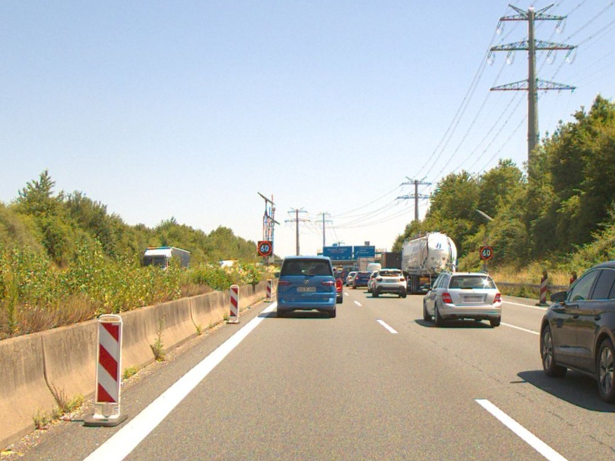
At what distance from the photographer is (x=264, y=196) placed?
74.8 m

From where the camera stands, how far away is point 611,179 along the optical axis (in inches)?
2520

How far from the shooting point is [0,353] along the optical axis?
8.57 metres

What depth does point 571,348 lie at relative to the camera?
41.9 ft

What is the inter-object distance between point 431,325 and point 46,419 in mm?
17770

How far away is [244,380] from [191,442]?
4503mm

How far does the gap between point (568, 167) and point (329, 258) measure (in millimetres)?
50703

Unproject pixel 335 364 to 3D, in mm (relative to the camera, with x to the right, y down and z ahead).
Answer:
(444, 2041, 15318)

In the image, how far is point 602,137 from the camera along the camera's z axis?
6587 cm

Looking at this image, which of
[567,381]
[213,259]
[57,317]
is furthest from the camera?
[213,259]

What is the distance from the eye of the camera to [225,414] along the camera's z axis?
10.1 metres

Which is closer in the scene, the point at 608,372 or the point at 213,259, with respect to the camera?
the point at 608,372

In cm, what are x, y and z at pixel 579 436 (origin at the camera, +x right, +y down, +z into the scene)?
(249, 180, 869)

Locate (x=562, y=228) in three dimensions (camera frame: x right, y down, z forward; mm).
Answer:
(19202, -131, 72100)

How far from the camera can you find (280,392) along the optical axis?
11.7m

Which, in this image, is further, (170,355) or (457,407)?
(170,355)

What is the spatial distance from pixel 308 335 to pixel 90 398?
1116cm

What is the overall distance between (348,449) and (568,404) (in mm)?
3855

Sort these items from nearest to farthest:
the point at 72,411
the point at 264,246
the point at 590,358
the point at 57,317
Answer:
the point at 72,411 → the point at 57,317 → the point at 590,358 → the point at 264,246

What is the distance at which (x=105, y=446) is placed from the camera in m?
8.16

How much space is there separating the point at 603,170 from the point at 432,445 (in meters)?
60.1

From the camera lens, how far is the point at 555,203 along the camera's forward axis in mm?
77767

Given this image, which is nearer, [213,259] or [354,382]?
[354,382]
